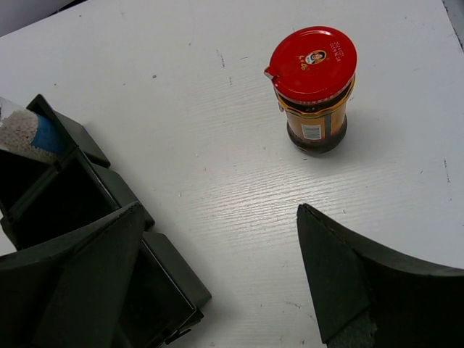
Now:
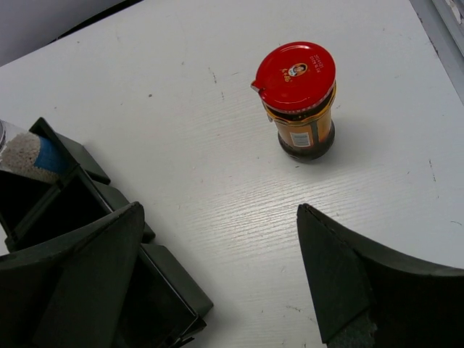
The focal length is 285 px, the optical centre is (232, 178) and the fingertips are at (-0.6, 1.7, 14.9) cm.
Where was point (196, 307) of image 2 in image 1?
[194, 300]
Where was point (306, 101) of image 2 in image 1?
[322, 92]
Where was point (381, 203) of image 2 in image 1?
[391, 202]
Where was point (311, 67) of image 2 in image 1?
[330, 55]
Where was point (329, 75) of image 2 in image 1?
[349, 65]
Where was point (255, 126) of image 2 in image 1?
[263, 114]
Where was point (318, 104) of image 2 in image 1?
[335, 96]
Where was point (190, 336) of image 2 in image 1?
[187, 328]
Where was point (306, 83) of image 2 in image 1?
[324, 72]
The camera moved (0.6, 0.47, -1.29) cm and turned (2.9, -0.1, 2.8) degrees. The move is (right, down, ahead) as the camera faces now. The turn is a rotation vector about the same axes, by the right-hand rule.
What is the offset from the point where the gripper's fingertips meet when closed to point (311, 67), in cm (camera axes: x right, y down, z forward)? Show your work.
Match in image 1: (330, 55)
Lens distortion: small
Corrected for the turn = (330, 55) rotated by (-2.9, 0.1, -2.8) degrees = (323, 67)
Parallax in x = 323 − 311 = 12 px
Pixels from centre = 323 − 232 = 91 px
Depth = (focal length × move right − pixels from centre × move ahead) ÷ parallax = (285 × 0.6 − 91 × (-1.29)) ÷ 12 = (171 − (-117.39)) ÷ 12 = 288.39 ÷ 12 = 24.0 cm
Right of the camera ≈ 6.7 cm
Down from the camera ≈ -9.5 cm
From the fingertips = (right, down, depth) − fingertips = (6.7, -9.5, 24.0) − (-0.6, 1.7, 14.9) = (7.3, -11.2, 9.1) cm
Would closing now pinch that exact spot? no
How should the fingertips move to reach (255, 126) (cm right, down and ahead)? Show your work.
Match in image 1: (263, 114)
Lens distortion: small
Corrected for the turn = (263, 114) rotated by (-2.9, 0.1, -2.8) degrees = (260, 128)
Parallax in x = 260 − 255 = 5 px, too small to triangulate
Depth ≈ 38.4 cm
Right of the camera = (x − centre x) × depth ÷ focal length = (255 − 232) × 38.4 ÷ 285 = 3.1 cm
Down from the camera = (y − centre y) × depth ÷ focal length = (126 − 178) × 38.4 ÷ 285 = -7.0 cm
From the fingertips = (right, down, depth) − fingertips = (3.1, -7.0, 38.4) − (-0.6, 1.7, 14.9) = (3.7, -8.7, 23.5) cm
Would closing now pinch that exact spot? no
